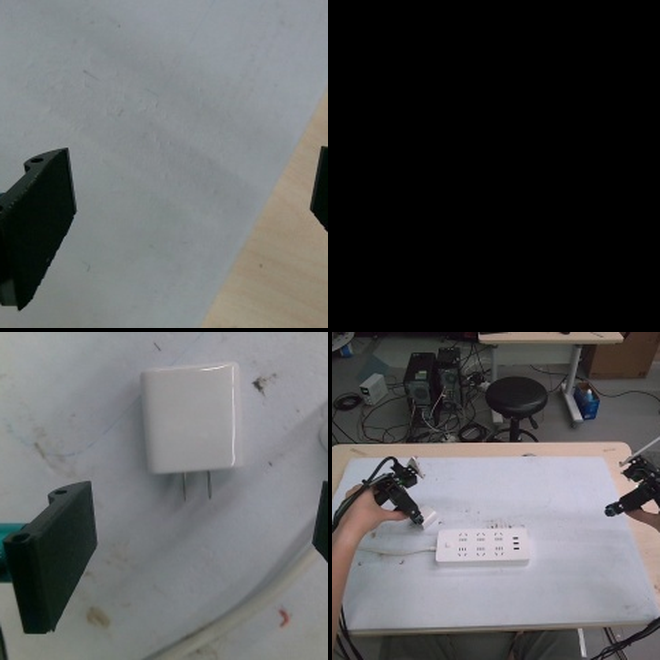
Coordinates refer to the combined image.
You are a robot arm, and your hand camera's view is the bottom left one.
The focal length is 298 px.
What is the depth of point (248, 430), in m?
0.162
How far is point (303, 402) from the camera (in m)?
0.160
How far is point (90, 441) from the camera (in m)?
0.165
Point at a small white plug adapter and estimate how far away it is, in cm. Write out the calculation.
Pixel: (191, 417)
Opposite edges: (145, 435), (241, 429)
Span in the image = sqrt((241 - 145)**2 + (435 - 429)**2) = 96 px
True span ~ 4.4 cm
Distance = focal length * true span / span in the image = 298 * 4.4 / 96 = 13.7 cm
